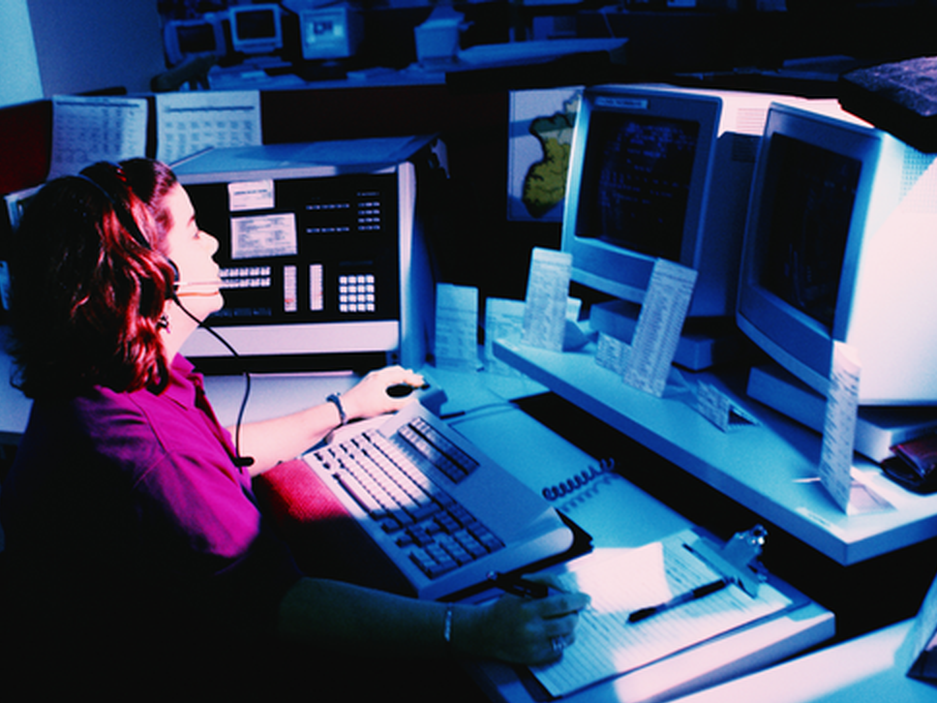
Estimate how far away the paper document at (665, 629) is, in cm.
99.8
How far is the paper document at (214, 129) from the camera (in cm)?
221.5
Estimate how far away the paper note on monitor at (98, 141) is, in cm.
226.0
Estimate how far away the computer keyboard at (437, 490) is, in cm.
116.6
